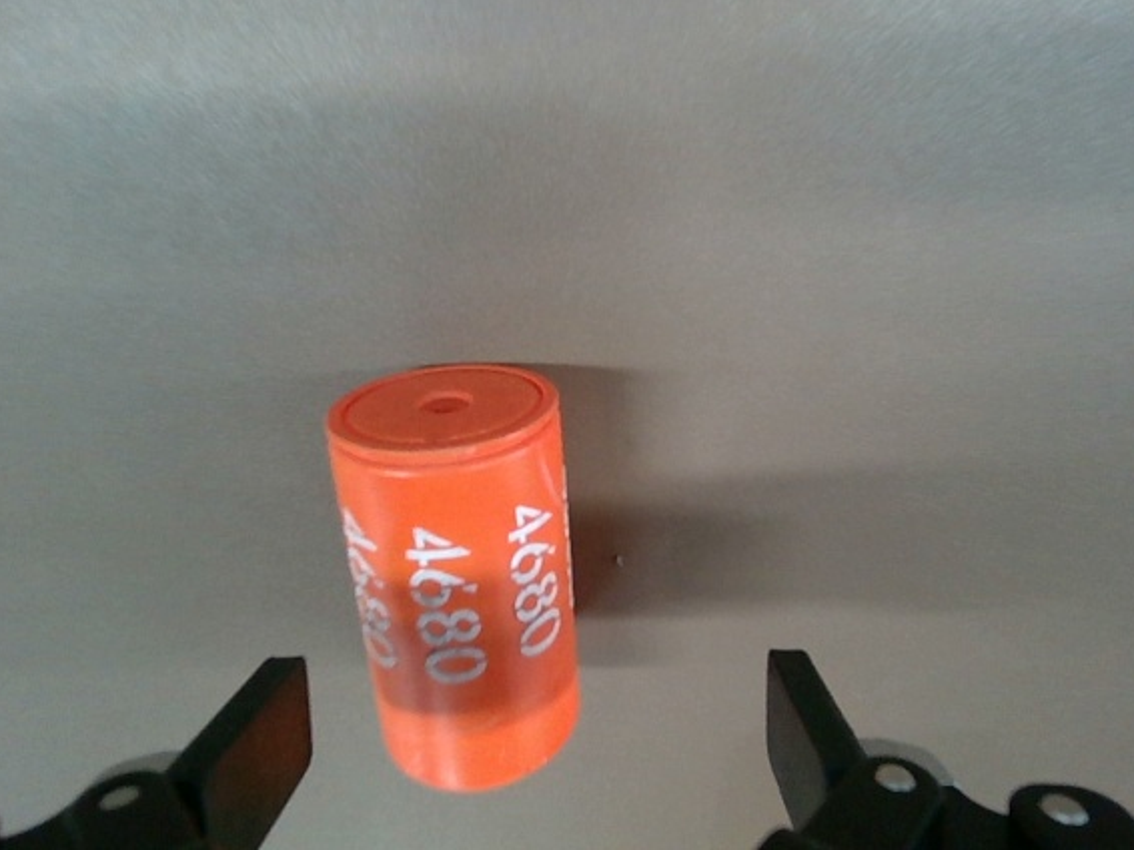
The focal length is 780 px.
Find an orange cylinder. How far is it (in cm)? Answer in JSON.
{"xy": [453, 578], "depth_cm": 14.6}
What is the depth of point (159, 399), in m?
0.18
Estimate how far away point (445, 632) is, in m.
0.15
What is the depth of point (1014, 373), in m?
0.17
